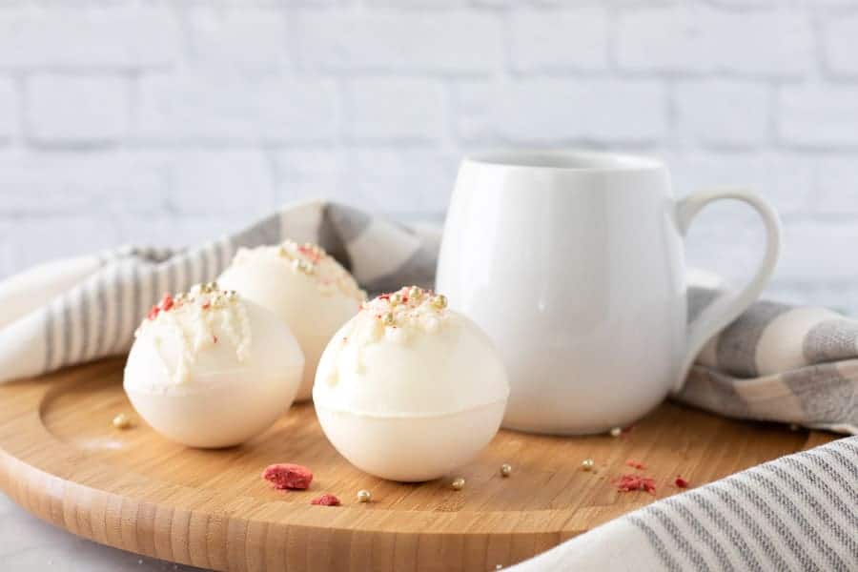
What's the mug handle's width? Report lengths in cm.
3.6
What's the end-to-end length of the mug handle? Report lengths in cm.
7.4
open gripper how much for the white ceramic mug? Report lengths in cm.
11.0
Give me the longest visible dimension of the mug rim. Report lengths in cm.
7.3
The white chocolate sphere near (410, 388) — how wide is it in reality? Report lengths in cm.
6.1
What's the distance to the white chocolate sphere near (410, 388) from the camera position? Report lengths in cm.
51.4
